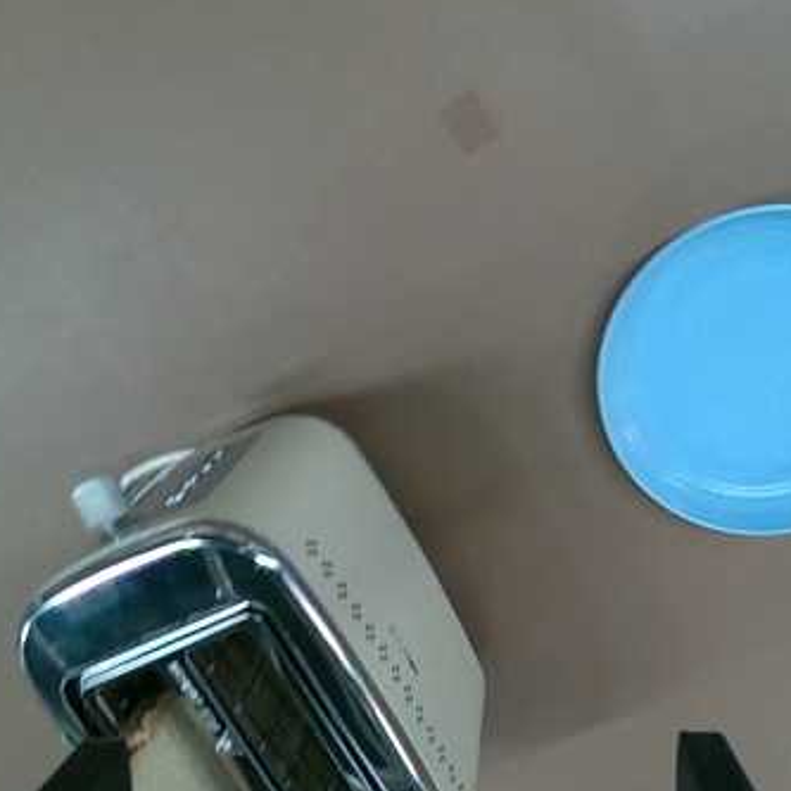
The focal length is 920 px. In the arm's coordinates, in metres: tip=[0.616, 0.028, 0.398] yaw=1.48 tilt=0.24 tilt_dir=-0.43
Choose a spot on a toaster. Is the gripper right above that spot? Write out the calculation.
Toaster: pixel (262, 585)
Going straight down, the gripper lands at: (506, 293)
Gap right in the picture ≈ -0.103 m
Gap up in the picture ≈ -0.095 m
Picture right, in the arm's axes = (cos(yaw), sin(yaw)) = (cos(1.48), sin(1.48)) = (0.091, 0.996)
Picture up, in the arm's axes = (-sin(yaw), cos(yaw)) = (-0.996, 0.091)
Move = gap right × picture right + gap up × picture up = -0.103 × (0.091, 0.996) + (-0.095) × (-0.996, 0.091) = (0.085, -0.111) m
New position = tip + move = (0.616, 0.028) + (0.085, -0.111) = (0.701, -0.083) m
Distance to move = √(0.085² + (-0.111)²) = 0.140 m
Lined up (within 0.02 m)? 0.140 ≥ 0.02, so no
